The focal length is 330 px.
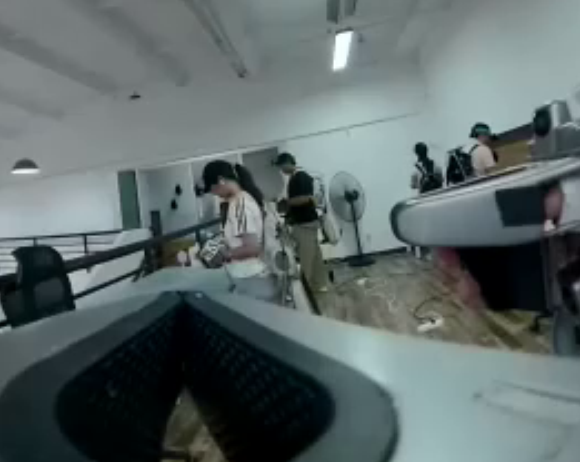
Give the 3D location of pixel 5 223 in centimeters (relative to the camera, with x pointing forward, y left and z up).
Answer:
(588.8, 627.4, -20.0)

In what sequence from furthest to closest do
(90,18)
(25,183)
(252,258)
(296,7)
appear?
(25,183), (296,7), (90,18), (252,258)

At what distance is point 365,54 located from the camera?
540.2 centimetres

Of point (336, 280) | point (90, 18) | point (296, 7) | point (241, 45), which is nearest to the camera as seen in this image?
point (90, 18)

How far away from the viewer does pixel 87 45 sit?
3.598 meters

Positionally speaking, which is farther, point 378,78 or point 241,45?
point 378,78

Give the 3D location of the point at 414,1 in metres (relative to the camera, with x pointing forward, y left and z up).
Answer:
(3.826, -1.838, 2.868)

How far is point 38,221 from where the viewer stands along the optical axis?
597.7 centimetres

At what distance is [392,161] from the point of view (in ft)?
19.391

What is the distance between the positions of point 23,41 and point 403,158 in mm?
6326

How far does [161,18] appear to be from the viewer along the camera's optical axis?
3.455 metres

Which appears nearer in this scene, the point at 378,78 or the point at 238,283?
the point at 238,283

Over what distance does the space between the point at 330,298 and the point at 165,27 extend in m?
4.174

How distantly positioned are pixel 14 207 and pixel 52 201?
1089 mm

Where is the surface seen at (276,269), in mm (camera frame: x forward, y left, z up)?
(2033, 74, -228)

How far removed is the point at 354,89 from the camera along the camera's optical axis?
577.7cm

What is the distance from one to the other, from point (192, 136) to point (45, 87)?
2.933 meters

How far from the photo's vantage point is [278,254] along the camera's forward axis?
2.012 meters

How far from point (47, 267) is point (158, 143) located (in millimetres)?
5149

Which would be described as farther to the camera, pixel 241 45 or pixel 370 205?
pixel 370 205

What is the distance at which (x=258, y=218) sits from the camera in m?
1.928

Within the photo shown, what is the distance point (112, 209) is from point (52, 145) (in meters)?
2.043

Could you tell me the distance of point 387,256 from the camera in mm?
5897
